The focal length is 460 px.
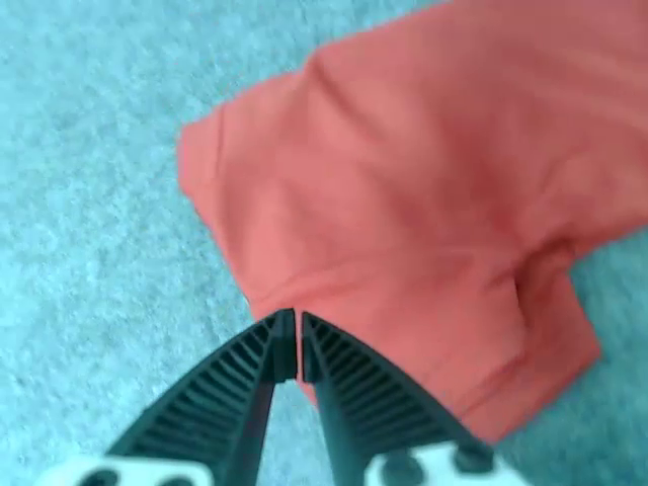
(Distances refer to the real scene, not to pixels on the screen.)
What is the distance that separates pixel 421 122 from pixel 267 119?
0.077m

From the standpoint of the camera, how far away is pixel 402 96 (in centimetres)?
22.7

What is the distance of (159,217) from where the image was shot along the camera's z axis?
0.276 m

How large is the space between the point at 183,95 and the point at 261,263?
12.8 cm

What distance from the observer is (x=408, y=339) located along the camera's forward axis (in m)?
0.216

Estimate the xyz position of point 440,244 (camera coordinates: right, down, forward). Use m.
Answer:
(0.057, 0.000, 0.219)

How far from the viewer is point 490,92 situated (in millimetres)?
228

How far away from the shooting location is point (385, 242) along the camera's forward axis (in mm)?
220

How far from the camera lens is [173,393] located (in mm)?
96

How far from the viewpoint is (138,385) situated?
0.870 ft

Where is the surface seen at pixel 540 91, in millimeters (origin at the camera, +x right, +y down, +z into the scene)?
(109, -76, 228)

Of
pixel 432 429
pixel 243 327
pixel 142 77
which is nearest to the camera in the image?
pixel 432 429

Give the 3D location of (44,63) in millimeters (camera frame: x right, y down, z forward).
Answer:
(-191, -125, 316)

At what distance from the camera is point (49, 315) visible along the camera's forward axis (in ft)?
0.944

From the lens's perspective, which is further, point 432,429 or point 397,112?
point 397,112

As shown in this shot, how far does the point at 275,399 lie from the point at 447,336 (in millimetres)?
97

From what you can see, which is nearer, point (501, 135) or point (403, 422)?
point (403, 422)

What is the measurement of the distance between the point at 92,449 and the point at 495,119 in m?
0.287

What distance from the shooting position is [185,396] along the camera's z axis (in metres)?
0.095

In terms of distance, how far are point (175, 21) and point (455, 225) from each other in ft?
0.712

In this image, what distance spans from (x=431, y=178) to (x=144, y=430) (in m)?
0.175

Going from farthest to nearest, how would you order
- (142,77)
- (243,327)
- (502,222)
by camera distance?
(142,77)
(243,327)
(502,222)
